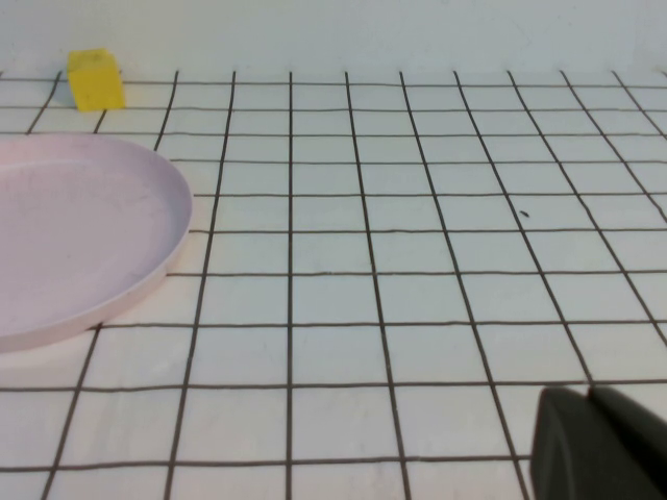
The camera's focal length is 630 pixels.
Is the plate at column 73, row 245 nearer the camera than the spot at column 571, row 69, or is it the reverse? the plate at column 73, row 245
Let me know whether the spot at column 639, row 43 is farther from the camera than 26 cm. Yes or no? yes
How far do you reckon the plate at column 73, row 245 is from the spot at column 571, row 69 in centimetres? Roughly 49.3 cm in a straight line.
